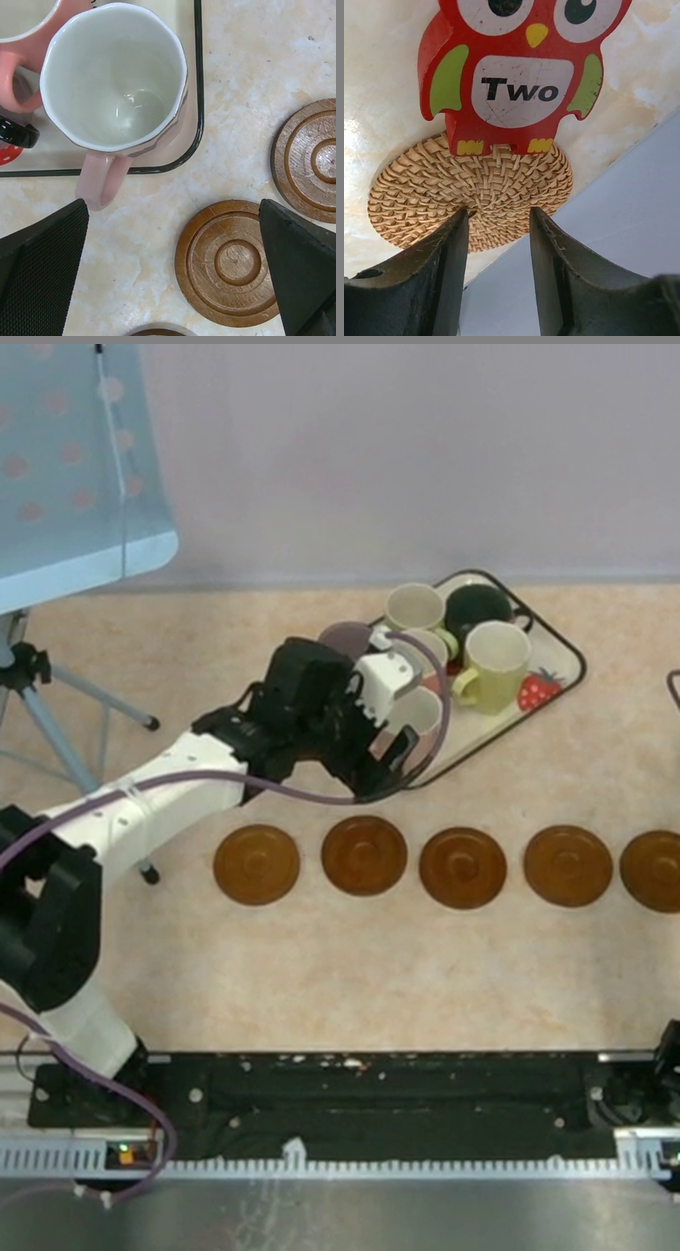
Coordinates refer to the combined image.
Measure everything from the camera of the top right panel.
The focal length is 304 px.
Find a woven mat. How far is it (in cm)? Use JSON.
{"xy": [412, 200], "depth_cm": 13.8}
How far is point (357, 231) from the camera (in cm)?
15.4
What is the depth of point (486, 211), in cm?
15.2
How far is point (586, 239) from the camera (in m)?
0.226
